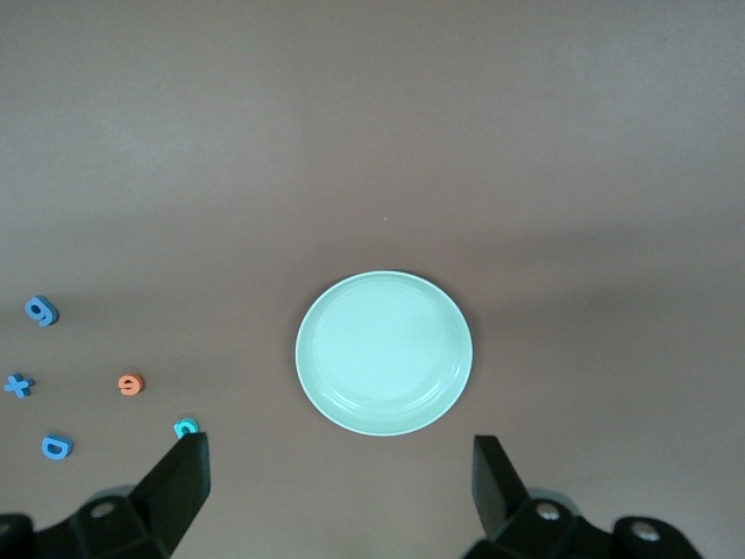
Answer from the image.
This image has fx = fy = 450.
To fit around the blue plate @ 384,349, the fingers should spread 19.7 cm.
